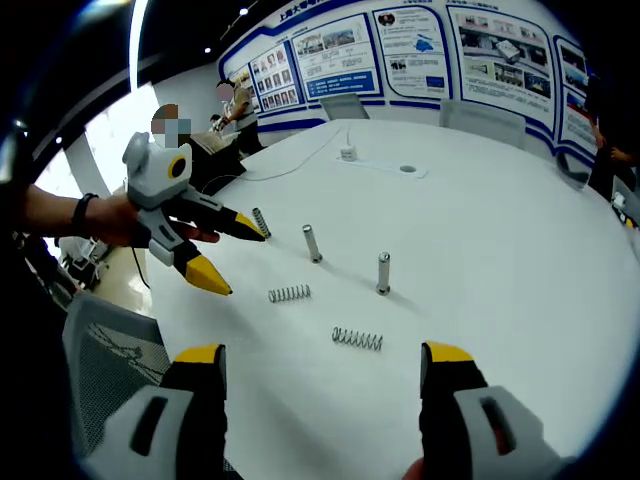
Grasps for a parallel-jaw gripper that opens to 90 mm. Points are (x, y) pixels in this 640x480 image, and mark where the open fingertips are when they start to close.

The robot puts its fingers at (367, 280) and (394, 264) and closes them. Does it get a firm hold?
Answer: Yes

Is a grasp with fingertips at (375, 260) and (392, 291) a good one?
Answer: Yes

